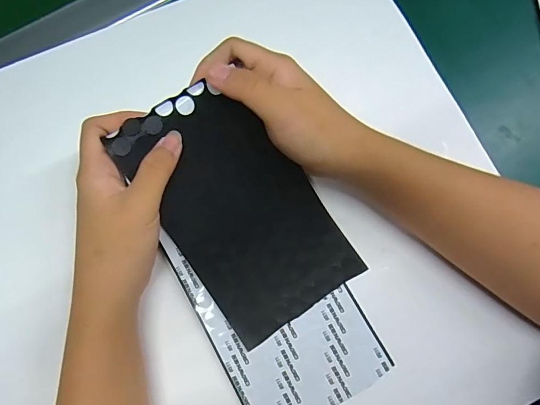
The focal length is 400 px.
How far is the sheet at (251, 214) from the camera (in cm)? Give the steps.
Endpoints: (160, 102), (309, 308)
True size ~ 17.0 cm
Size in pixels = sqrt((309 - 160)**2 + (308 - 102)**2) = 254 px
Depth = focal length * true size / size in pixels = 400 * 17.0 / 254 = 26.8 cm
